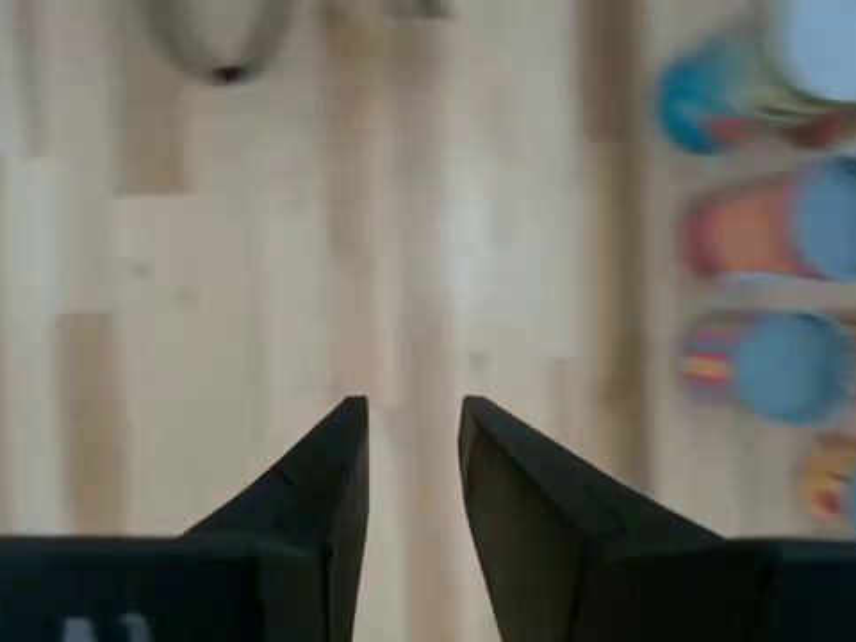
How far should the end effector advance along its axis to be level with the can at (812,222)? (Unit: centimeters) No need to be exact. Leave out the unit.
19

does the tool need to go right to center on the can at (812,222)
Yes.

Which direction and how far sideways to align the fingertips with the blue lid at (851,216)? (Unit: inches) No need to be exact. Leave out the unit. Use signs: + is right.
9

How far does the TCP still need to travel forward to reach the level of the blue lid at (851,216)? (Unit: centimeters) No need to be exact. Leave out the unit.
19

